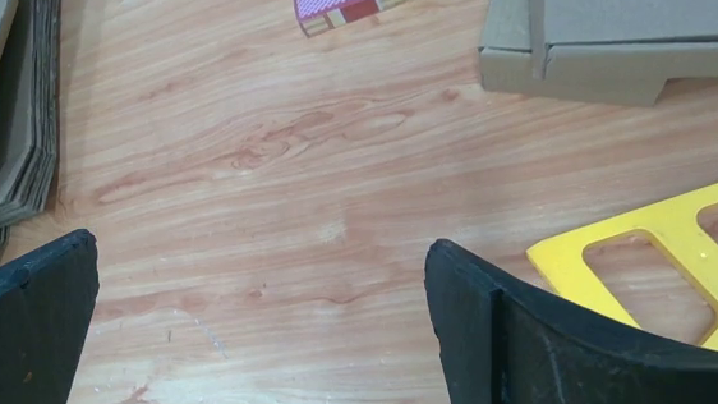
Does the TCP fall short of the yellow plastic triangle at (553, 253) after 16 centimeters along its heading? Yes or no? no
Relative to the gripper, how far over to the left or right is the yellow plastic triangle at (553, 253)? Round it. right 0.15 meters
